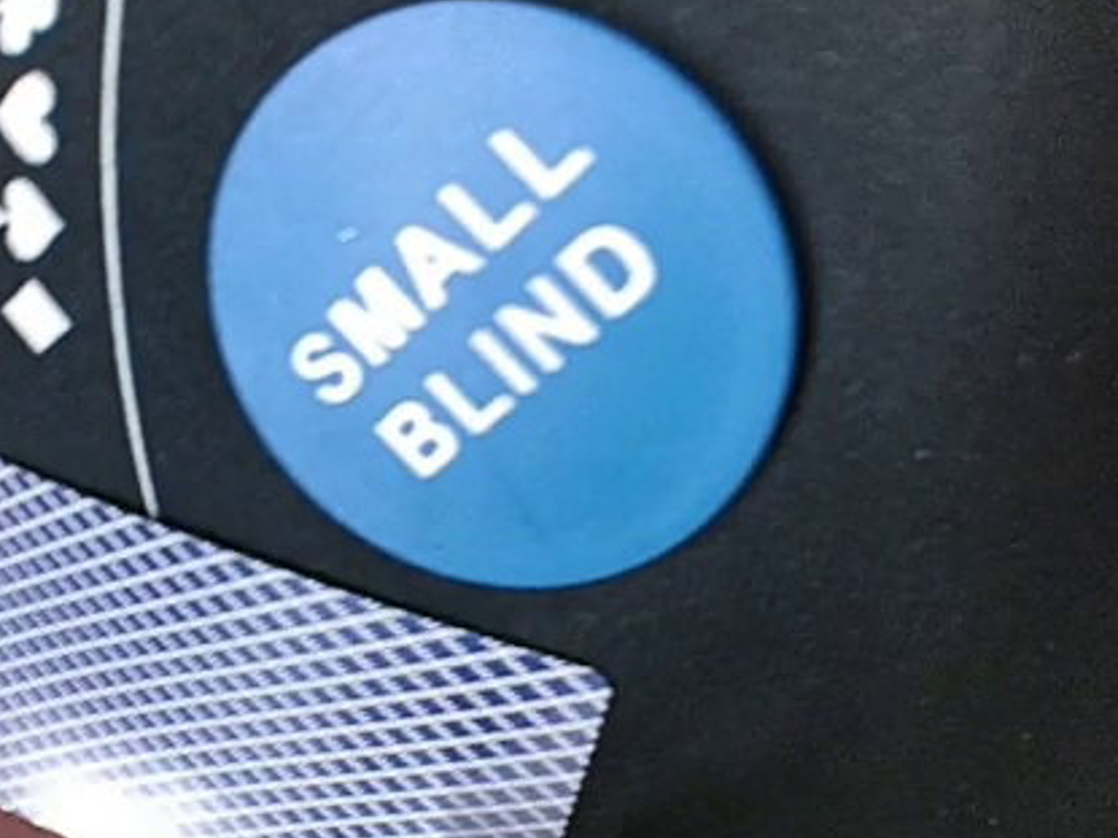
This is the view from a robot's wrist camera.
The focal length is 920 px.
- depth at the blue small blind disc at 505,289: 6.8 centimeters.
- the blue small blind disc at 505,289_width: 4.8 centimeters.
